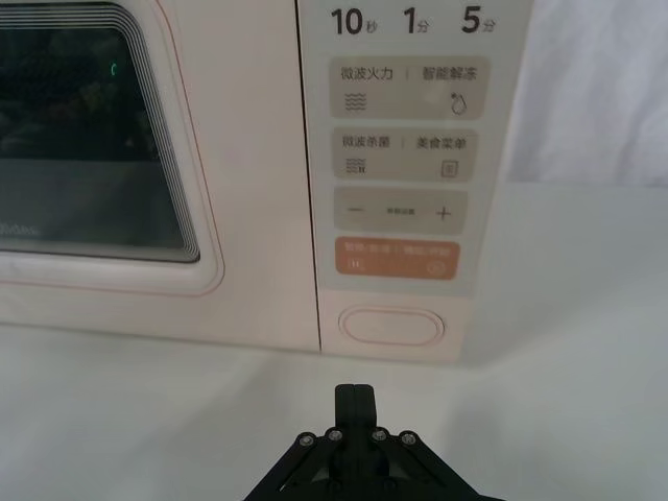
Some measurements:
* **max dimension of the orange key:** 58 mm
* **range to the button:** 225 mm
* **the button size along longest axis:** 56 mm
* **distance between the orange key seen at (398, 258) and the button seen at (389, 327):** 47 mm
